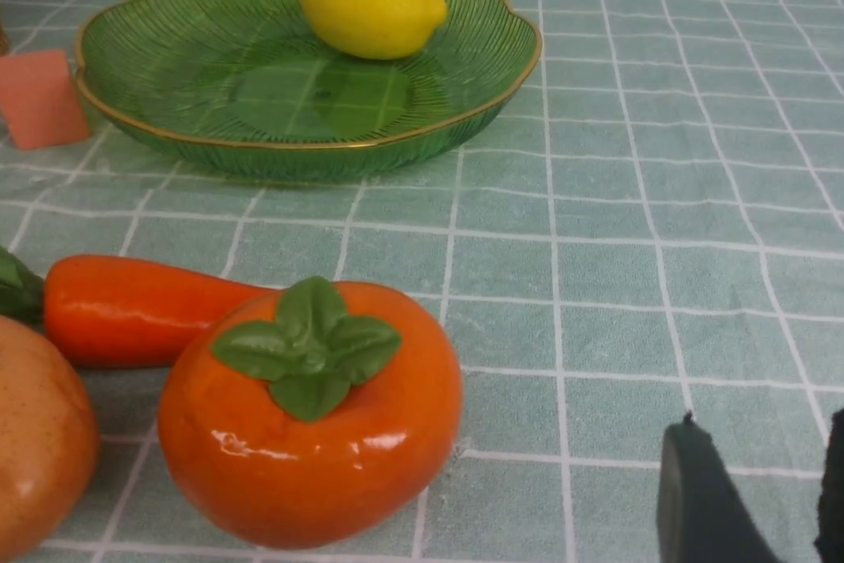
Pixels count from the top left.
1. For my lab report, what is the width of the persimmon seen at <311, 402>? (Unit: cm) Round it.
9
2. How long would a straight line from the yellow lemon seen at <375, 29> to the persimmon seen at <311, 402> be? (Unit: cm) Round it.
31
